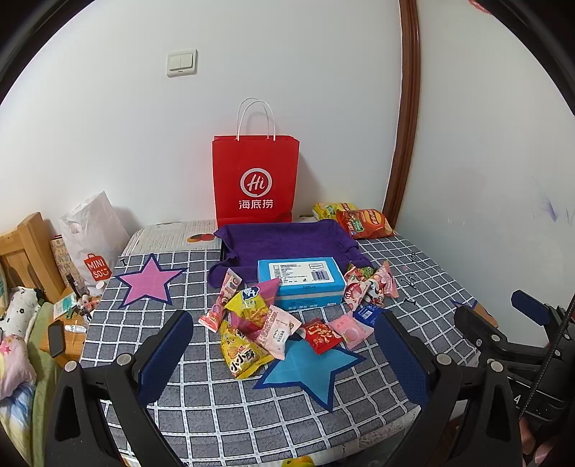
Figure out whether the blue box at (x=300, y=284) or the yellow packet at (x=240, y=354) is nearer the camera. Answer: The yellow packet.
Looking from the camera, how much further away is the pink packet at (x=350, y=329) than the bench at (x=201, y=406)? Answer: Approximately 0.114 m.
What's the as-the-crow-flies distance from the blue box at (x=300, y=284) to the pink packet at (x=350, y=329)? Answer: Approximately 0.118 m.
